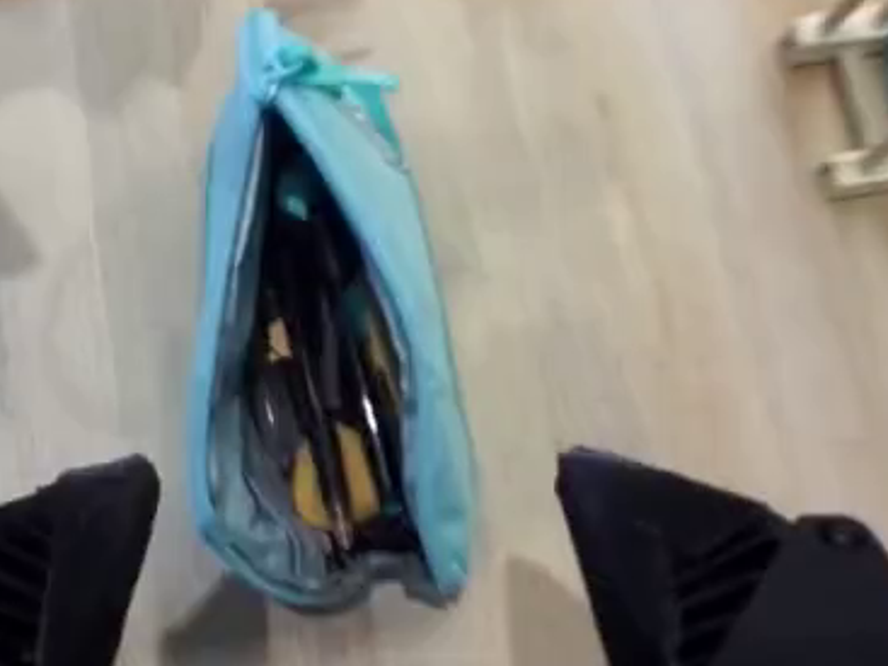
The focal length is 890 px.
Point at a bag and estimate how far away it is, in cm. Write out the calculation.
Location: (332, 480)
Edge pixels: (331, 61), (331, 609)
Span in the image = 609 - 61 = 548 px
True span ≈ 19.6 cm
Distance from the camera = focal length * true span / span in the image = 890 * 19.6 / 548 = 31.8 cm
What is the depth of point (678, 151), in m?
0.403
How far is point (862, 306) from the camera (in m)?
0.389
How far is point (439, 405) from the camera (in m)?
0.291
